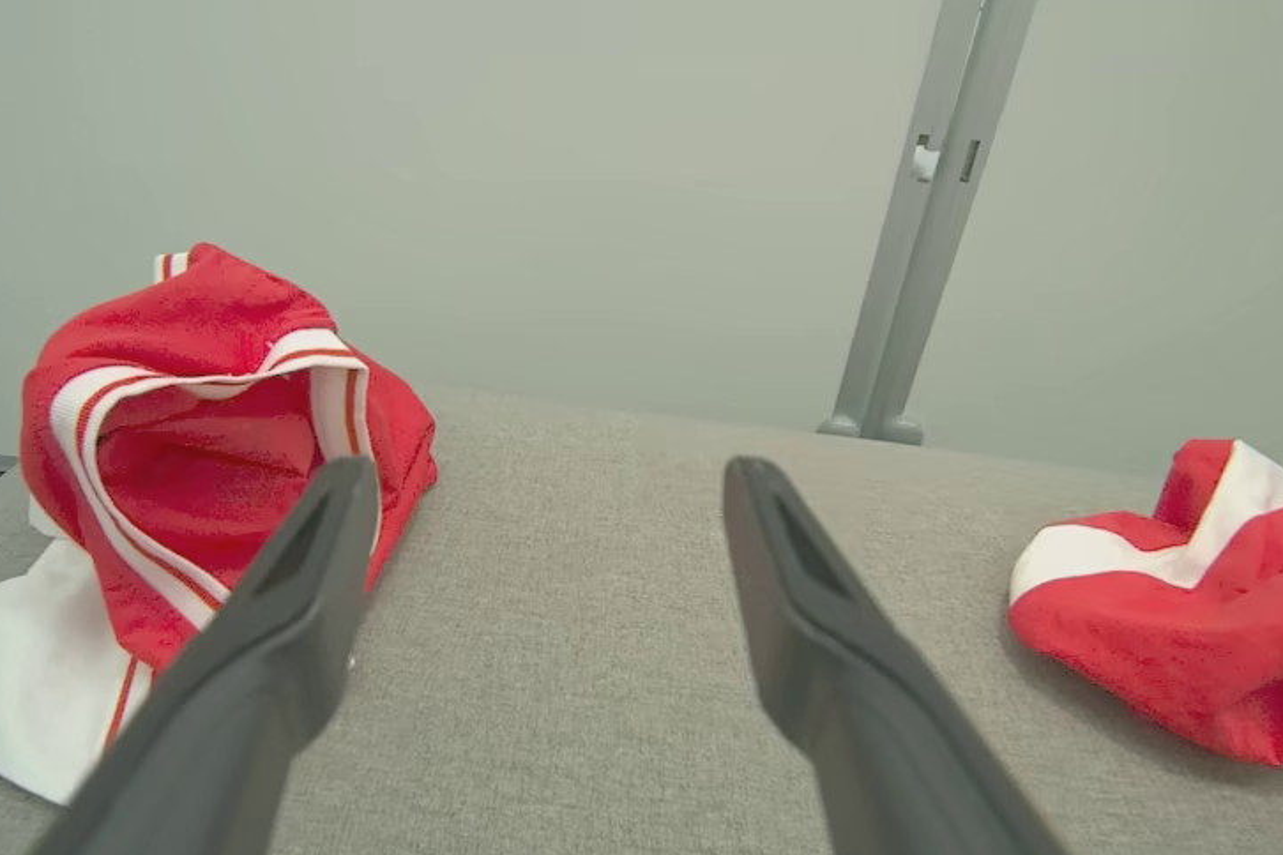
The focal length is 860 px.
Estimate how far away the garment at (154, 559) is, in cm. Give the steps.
True size ≈ 18.1 cm
Opposite edges: (24, 785), (307, 296)
Size in the image = √((307 - 24)² + (785 - 296)²) = 565 px
Distance = focal length · true size / size in the image = 860 · 18.1 / 565 = 27.6 cm
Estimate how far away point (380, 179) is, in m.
0.77
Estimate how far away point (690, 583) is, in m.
0.36
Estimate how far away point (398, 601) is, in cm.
33.8
